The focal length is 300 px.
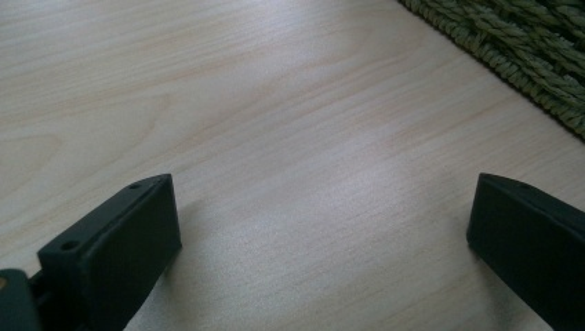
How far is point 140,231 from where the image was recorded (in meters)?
0.080

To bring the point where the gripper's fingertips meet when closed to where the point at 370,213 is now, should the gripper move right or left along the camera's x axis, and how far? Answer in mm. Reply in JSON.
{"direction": "right", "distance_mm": 26}

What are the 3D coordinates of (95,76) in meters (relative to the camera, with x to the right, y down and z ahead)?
(-0.118, -0.053, 0.178)

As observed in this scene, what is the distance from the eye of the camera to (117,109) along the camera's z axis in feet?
0.546

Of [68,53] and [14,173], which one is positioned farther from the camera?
[68,53]

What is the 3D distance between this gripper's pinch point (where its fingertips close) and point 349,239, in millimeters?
34

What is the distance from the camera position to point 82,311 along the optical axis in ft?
0.206

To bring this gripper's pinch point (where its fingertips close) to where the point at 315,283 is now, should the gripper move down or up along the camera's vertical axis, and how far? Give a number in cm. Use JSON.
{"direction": "down", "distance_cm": 4.1}

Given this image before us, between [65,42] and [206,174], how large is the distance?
0.141m

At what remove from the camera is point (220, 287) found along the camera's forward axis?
0.123m

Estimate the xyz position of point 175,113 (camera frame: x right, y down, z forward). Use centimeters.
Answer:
(-6.4, -2.9, 16.4)

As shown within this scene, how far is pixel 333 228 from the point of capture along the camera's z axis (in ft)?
0.439

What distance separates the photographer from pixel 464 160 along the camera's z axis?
0.149 meters

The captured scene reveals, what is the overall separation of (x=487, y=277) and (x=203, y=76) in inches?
6.87

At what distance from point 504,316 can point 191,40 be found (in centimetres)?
21.6

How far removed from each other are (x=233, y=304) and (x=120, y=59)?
160mm

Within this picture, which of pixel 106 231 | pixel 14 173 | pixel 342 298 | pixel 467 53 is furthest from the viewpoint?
pixel 467 53

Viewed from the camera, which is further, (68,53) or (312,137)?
(68,53)

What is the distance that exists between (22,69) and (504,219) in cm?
25.4

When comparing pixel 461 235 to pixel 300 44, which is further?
pixel 300 44

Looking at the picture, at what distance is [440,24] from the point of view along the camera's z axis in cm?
18.9

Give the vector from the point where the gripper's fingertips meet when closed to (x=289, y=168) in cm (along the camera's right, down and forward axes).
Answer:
(-1.1, -0.6, 3.4)

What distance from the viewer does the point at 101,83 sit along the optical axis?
0.176 metres

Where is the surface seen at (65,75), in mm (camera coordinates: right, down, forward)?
(-137, -55, 179)

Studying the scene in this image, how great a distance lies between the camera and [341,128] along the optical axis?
15.8 cm

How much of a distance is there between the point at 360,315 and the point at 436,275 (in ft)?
0.119

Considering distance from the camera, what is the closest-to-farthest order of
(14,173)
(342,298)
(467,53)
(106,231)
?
(106,231) < (342,298) < (14,173) < (467,53)
